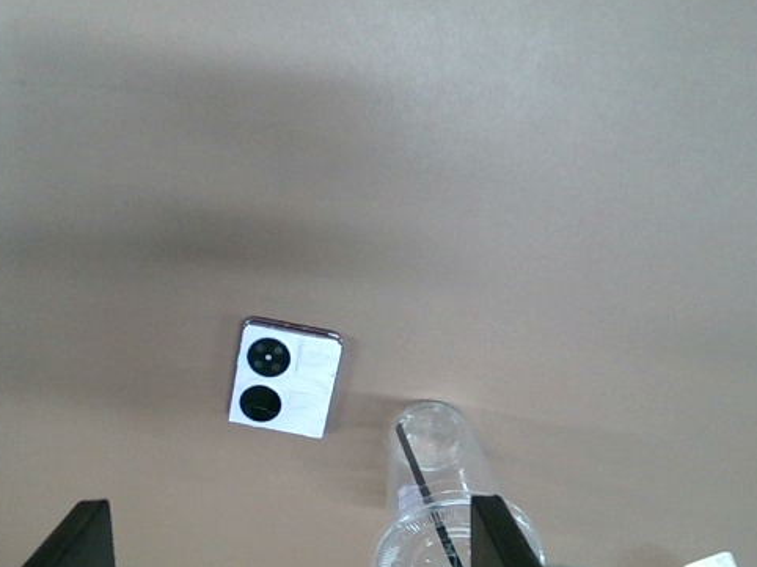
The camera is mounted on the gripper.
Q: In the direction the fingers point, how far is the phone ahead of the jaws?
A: ~0.278 m
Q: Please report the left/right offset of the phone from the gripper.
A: Left by 0.018 m
